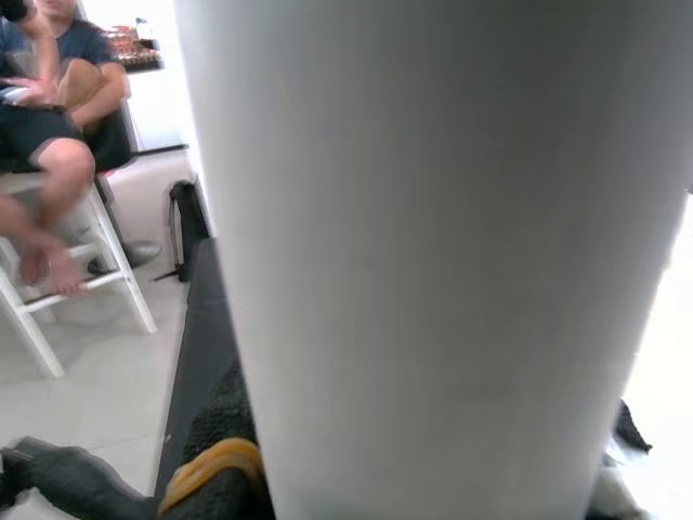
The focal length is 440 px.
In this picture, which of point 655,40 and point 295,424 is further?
point 295,424

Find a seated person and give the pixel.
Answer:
[54, 119]

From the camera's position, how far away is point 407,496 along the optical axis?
0.06 metres

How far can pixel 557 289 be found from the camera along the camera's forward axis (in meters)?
0.05

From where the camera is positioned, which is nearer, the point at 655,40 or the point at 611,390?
the point at 655,40

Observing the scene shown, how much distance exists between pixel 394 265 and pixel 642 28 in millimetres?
31

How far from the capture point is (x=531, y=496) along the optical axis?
0.208ft

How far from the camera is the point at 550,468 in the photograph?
0.06 meters

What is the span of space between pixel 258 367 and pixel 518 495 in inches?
1.64

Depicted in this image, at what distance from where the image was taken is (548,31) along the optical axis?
0.124ft

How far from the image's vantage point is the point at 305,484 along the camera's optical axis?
6.6 centimetres

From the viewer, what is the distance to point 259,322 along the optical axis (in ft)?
0.20

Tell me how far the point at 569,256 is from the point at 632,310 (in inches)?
0.59

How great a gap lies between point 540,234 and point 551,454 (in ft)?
0.11

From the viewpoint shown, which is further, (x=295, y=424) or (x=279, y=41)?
(x=295, y=424)

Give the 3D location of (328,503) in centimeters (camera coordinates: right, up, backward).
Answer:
(-0.2, -3.7, -6.6)

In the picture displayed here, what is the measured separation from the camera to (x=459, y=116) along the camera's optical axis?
0.04 metres

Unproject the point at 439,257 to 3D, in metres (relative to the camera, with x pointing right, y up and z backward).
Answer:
(0.010, 0.000, -0.047)
